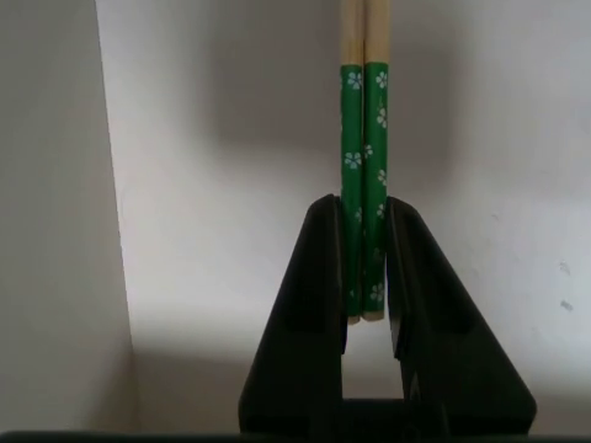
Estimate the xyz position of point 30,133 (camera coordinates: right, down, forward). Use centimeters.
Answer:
(-8.3, -2.8, 13.4)

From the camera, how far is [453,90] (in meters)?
0.154

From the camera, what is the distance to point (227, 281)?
0.622 feet

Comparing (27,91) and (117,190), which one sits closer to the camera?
(27,91)

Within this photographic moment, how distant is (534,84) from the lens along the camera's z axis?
0.151 metres

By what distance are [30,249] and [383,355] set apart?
0.145 m

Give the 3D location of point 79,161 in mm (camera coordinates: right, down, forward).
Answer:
(-80, -22, 157)

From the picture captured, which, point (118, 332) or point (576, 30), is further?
point (118, 332)

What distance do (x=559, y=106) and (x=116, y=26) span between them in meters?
0.176

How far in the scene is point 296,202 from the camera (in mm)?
175

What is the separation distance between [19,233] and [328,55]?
12.1cm

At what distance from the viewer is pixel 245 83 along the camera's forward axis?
0.161 meters

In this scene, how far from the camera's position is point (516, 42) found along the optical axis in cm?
14.7

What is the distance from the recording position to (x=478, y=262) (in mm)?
171

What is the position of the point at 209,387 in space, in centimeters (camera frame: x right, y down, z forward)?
(-4.3, 8.3, 20.8)

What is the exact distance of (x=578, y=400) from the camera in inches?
7.17

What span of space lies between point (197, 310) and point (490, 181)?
145mm

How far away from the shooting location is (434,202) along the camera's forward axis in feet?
0.545

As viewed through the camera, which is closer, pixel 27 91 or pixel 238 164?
pixel 27 91

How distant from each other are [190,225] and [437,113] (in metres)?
0.115

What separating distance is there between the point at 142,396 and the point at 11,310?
0.102 m
